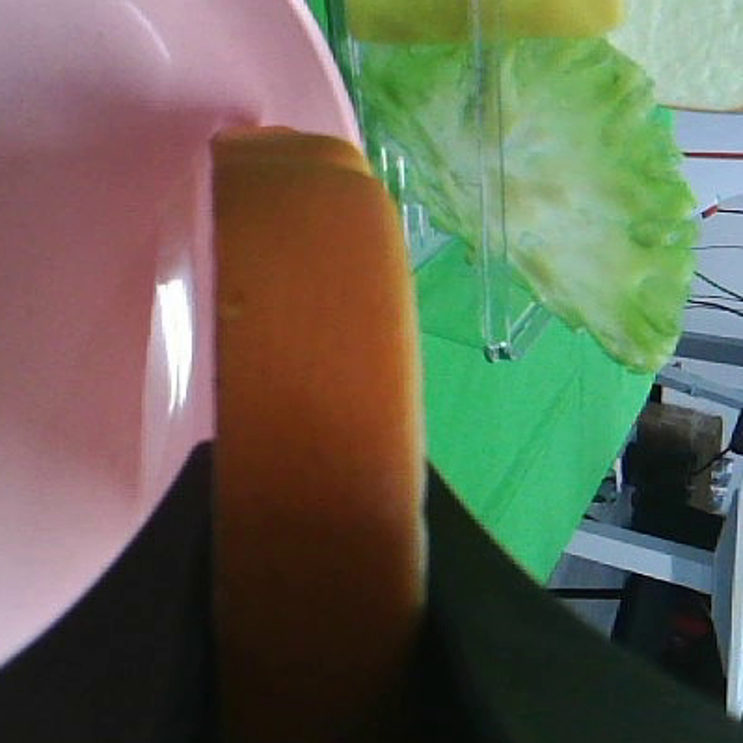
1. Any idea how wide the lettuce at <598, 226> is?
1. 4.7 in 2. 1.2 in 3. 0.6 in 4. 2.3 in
4. 2.3 in
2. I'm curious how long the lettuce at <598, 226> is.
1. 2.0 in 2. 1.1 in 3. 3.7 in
3. 3.7 in
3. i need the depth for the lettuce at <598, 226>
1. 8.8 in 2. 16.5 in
1. 8.8 in
